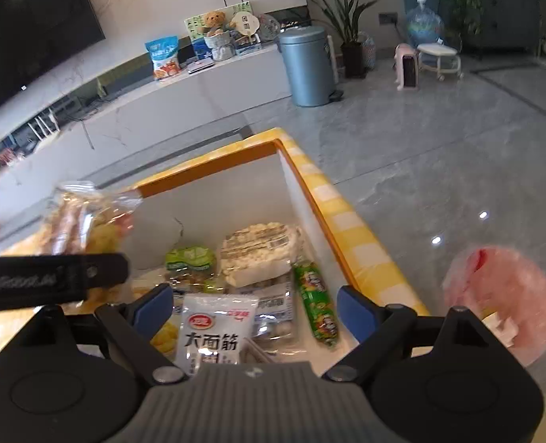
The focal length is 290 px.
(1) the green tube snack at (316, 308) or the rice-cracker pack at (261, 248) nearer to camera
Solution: the green tube snack
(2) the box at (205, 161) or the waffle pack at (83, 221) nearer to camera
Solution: the waffle pack
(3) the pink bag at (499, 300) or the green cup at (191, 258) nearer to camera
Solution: the green cup
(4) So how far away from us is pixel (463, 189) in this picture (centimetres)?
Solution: around 84.3 cm
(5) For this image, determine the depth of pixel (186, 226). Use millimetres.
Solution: around 306 mm
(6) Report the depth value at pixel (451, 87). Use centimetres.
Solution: around 135.7 cm
